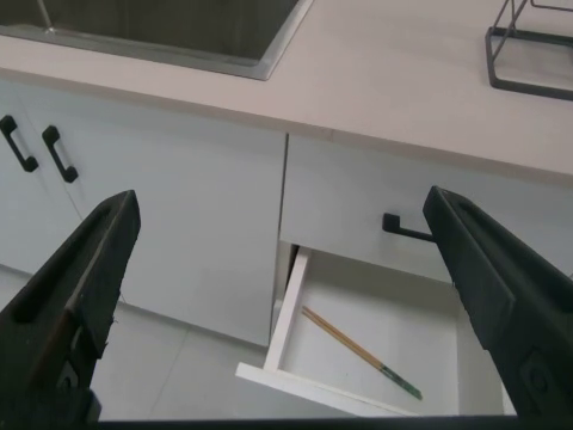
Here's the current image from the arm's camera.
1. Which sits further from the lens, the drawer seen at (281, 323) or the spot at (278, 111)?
The drawer seen at (281, 323).
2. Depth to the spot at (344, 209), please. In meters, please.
That's 0.521 m.
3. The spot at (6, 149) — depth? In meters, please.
I'd estimate 0.595 m.
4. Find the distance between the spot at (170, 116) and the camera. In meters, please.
Estimated at 0.458 m.
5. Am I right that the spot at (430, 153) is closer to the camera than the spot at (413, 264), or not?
Yes.
